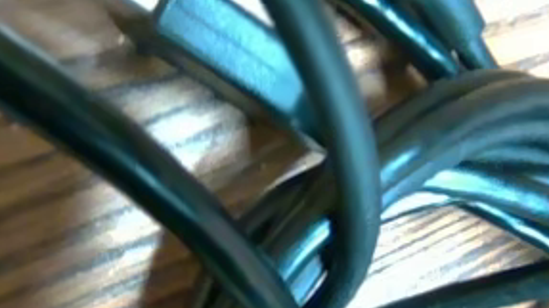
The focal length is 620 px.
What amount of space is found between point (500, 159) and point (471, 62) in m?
0.015

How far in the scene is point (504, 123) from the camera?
9.0 cm

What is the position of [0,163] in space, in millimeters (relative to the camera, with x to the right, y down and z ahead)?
(-35, 1, 76)

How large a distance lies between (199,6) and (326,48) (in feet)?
0.054

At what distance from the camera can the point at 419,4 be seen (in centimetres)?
9.1

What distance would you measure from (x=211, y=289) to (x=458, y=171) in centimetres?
3.9

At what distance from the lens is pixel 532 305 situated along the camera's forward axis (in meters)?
0.121

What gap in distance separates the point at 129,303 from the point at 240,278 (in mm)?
22

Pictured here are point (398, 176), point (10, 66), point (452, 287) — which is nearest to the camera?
point (10, 66)

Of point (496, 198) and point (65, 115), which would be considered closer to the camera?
point (65, 115)

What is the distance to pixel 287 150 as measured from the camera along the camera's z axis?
0.304 feet

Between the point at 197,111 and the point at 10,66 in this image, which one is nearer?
the point at 10,66

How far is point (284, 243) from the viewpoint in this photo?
81mm

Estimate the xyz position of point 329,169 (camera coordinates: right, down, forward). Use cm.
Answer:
(0.7, 0.2, 8.2)

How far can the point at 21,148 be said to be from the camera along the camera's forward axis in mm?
77

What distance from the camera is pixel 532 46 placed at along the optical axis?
0.108 meters

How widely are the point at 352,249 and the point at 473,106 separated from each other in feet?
0.084

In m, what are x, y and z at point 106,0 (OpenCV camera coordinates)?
(-0.021, -0.019, 0.077)

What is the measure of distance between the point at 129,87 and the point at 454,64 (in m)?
0.048

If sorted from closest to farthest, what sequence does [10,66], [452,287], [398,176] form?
[10,66]
[398,176]
[452,287]

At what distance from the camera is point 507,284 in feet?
0.333

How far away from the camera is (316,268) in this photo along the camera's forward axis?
8.4cm
